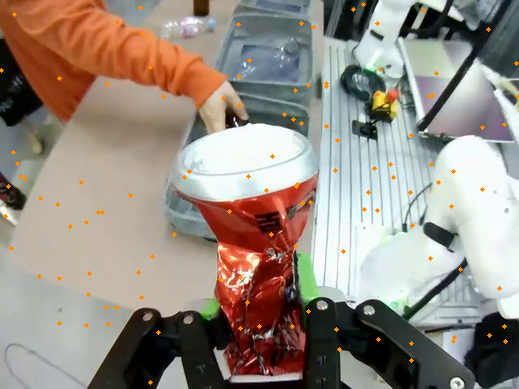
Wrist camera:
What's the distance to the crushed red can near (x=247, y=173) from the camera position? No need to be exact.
10 centimetres

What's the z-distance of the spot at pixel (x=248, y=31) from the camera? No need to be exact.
73 centimetres

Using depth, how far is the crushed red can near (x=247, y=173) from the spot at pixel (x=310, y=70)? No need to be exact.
60 centimetres

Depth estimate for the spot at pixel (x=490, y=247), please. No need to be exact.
31 centimetres

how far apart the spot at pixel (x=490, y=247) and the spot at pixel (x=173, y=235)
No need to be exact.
51 centimetres

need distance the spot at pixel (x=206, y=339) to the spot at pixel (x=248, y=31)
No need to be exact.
82 centimetres

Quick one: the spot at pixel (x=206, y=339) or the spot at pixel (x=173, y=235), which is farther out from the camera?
the spot at pixel (x=173, y=235)

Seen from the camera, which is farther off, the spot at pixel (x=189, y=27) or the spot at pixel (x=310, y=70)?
the spot at pixel (x=189, y=27)

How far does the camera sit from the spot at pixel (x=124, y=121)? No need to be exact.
60 centimetres

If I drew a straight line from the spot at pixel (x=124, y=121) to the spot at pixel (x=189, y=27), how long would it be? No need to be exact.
36 centimetres

